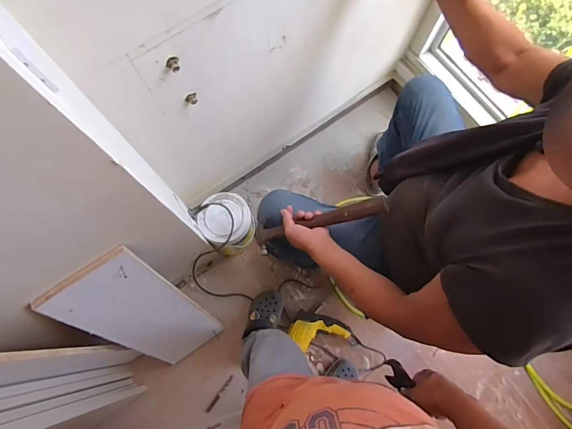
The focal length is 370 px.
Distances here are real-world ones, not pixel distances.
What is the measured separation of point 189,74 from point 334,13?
405 mm

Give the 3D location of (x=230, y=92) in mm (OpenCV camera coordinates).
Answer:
(-136, -297, 903)

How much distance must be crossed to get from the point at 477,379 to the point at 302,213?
955 mm

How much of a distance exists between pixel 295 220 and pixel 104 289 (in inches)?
18.02

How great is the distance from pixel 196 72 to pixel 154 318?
2.157 ft

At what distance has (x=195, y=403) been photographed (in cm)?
127.1

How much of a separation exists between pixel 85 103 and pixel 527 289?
716mm

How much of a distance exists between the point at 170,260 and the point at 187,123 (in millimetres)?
641

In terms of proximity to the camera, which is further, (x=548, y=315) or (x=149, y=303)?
(x=149, y=303)

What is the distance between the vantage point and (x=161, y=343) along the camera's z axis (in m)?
1.155

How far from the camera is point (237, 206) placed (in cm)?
120.9

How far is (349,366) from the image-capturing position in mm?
1290

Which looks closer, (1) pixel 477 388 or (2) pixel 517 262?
(2) pixel 517 262

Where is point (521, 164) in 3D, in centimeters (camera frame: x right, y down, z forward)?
(35.7, -7.6, 58.4)

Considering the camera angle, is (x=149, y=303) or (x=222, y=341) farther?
(x=222, y=341)

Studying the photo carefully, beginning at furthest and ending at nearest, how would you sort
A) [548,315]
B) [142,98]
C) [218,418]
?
[218,418], [142,98], [548,315]

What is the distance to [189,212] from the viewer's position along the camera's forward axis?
3.655 ft

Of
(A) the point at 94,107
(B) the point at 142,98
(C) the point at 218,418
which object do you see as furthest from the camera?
(C) the point at 218,418

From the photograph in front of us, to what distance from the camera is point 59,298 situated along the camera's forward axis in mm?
769

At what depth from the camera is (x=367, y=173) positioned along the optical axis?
4.726 ft

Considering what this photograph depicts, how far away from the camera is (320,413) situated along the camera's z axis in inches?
15.47

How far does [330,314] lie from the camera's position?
1.355m

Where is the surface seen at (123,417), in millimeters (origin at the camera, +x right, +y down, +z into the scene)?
(-552, 688, 1241)
